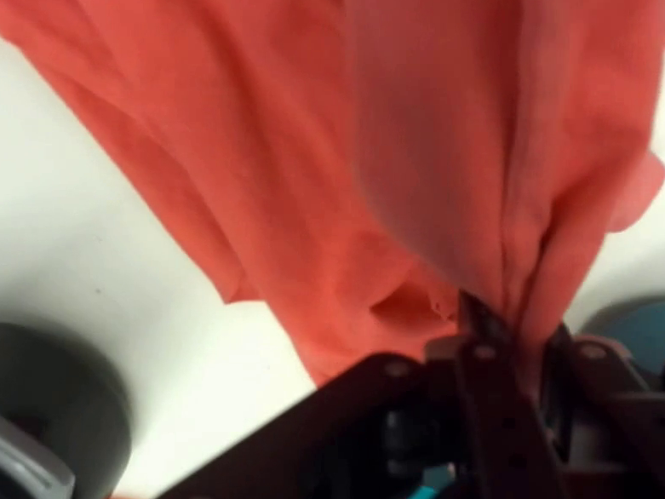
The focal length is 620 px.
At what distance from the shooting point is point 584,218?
13.7 cm

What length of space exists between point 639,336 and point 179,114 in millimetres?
202

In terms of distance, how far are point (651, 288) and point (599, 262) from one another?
0.027 m

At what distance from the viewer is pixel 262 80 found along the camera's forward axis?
0.759ft

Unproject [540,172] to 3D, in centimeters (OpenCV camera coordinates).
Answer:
(4.6, -1.7, 13.5)

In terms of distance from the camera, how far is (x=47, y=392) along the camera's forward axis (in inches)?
10.52

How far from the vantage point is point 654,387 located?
0.117m

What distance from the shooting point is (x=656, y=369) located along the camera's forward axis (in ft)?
0.748

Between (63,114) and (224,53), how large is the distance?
0.075 m

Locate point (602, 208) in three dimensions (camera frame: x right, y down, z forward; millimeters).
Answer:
(61, -9, 138)

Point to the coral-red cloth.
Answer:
[345, 129]

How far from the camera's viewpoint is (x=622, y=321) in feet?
0.866

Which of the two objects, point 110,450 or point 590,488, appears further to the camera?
point 110,450

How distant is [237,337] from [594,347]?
7.77 inches

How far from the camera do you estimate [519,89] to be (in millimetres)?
138

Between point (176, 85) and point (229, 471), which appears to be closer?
point (229, 471)

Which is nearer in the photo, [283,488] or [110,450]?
[283,488]

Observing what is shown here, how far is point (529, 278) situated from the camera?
0.459 feet
